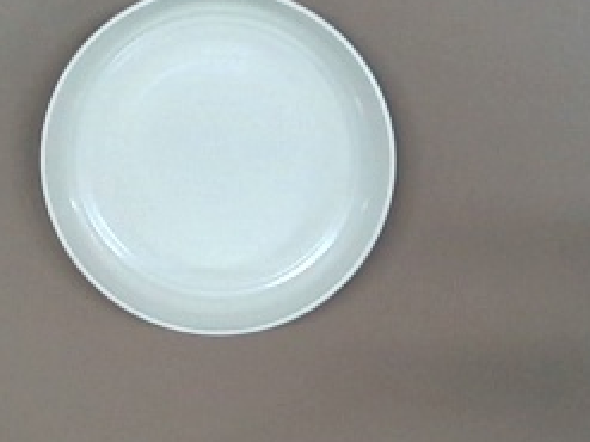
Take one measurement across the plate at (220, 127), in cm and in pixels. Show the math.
Physical size ~ 19.7 cm
Edge pixels: (41, 160), (392, 160)
Size in the image = 392 - 41 = 351 px
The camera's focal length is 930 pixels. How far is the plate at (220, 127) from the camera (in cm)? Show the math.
Distance = focal length * physical size / size in the image = 930 * 19.7 / 351 = 52.2 cm
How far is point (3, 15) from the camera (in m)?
0.52
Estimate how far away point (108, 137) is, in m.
0.53
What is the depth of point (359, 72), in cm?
50.5
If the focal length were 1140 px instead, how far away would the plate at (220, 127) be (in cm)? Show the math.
Distance = focal length * physical size / size in the image = 1140 * 19.7 / 351 = 64.0 cm
